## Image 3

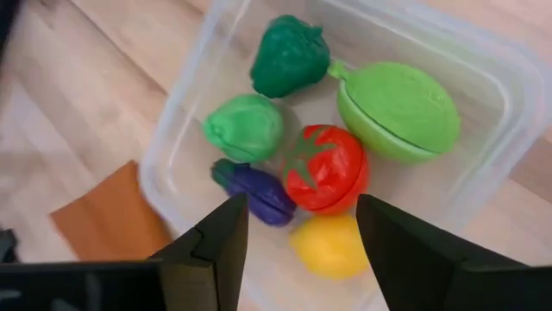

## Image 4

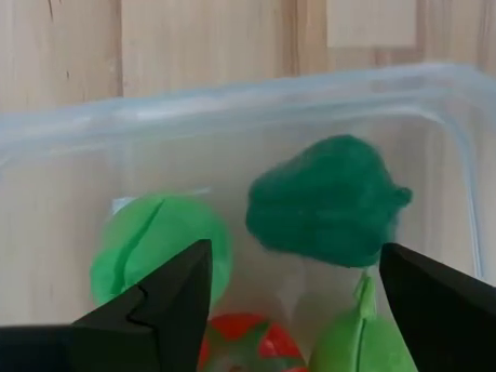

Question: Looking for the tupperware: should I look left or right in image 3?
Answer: Right.

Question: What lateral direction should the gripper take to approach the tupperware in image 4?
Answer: Left.

